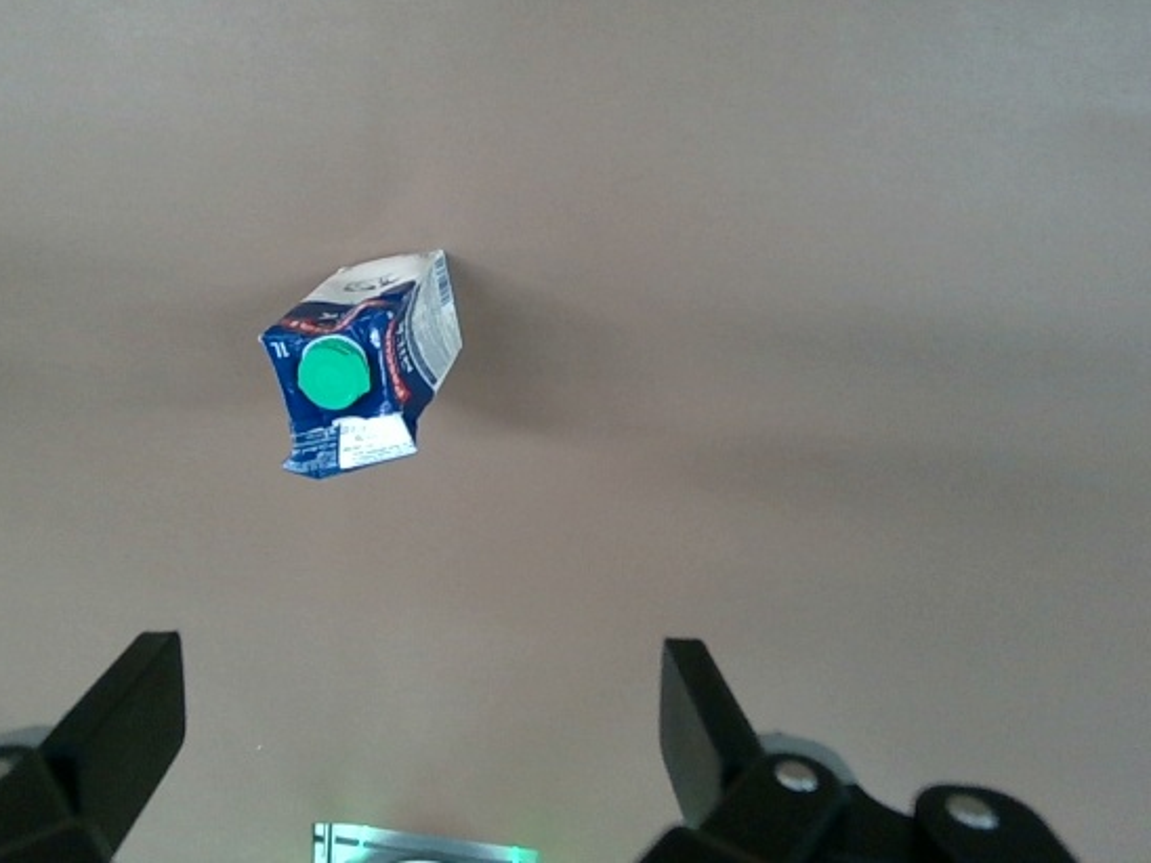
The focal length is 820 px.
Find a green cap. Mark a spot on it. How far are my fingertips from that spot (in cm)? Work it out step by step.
Where the fingertips would meet: at (430, 658), depth ≈ 16.4 cm
Green cap: at (332, 374), depth ≈ 37.7 cm
Ahead = object depth - fingertip depth = 37.7 - 16.4 = 21.3 cm
Right of the fingertips ≈ -5.9 cm
Down from the fingertips ≈ -5.4 cm
Distance = sqrt(ahead^2 + right^2 + down^2) = sqrt(21.3^2 + (-5.9)^2 + (-5.4)^2) = 22.8 cm
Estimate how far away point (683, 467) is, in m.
0.578
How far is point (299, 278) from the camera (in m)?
0.560
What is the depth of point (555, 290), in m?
0.549
